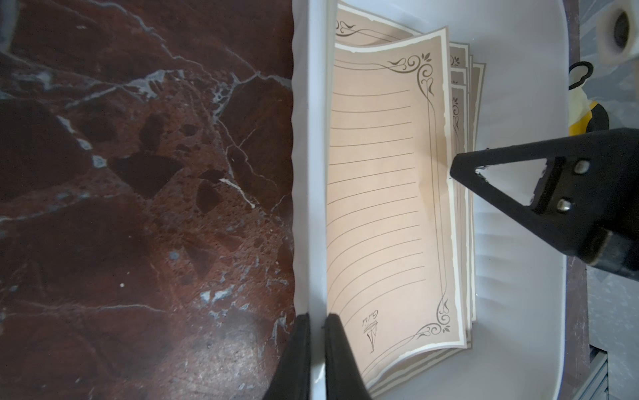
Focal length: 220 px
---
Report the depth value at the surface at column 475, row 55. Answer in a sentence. The distance between the lens and the surface at column 475, row 55 is 21.9 cm.
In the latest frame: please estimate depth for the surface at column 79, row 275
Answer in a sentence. The surface at column 79, row 275 is at a depth of 11.2 cm.
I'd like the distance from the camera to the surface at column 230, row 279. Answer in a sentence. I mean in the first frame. The surface at column 230, row 279 is at a depth of 14.4 cm.
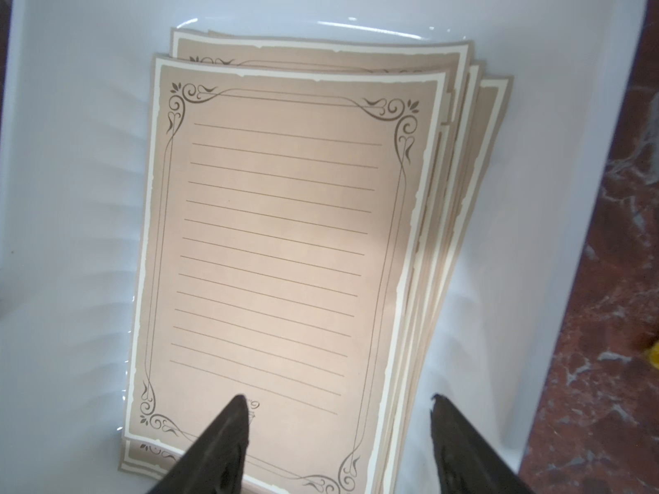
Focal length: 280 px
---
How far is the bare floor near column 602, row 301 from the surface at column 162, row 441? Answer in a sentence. Measured point to point, the bare floor near column 602, row 301 and the surface at column 162, row 441 are 29.8 cm apart.
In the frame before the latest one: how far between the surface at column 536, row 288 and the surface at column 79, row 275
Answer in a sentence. A straight line from the surface at column 536, row 288 to the surface at column 79, row 275 would be 33.2 cm long.
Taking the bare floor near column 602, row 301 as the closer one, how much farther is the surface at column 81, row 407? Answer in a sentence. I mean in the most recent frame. The extra depth of the surface at column 81, row 407 over the bare floor near column 602, row 301 is 4.6 cm.
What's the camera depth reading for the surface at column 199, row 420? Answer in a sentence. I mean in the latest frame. The range from the camera to the surface at column 199, row 420 is 20.2 cm.
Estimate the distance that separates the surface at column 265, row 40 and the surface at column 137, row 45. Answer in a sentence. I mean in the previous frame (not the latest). The vector from the surface at column 265, row 40 to the surface at column 137, row 45 has a length of 7.3 cm.
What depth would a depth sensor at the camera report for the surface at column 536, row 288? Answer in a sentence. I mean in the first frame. The surface at column 536, row 288 has a depth from the camera of 20.1 cm.
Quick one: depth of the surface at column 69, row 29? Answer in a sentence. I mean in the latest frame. The distance from the camera to the surface at column 69, row 29 is 14.9 cm.
